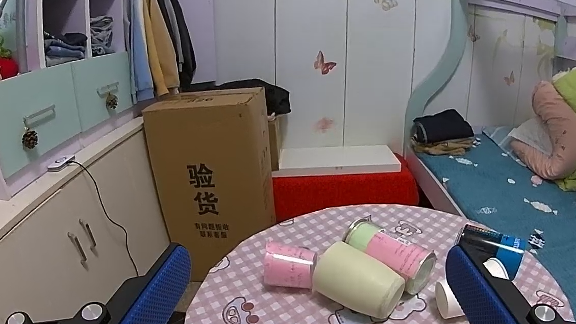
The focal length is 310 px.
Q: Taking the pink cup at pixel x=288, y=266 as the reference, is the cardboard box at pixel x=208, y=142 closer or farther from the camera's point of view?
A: farther
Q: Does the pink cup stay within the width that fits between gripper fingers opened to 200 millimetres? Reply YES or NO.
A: YES.
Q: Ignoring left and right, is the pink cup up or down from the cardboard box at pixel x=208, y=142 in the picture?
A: down
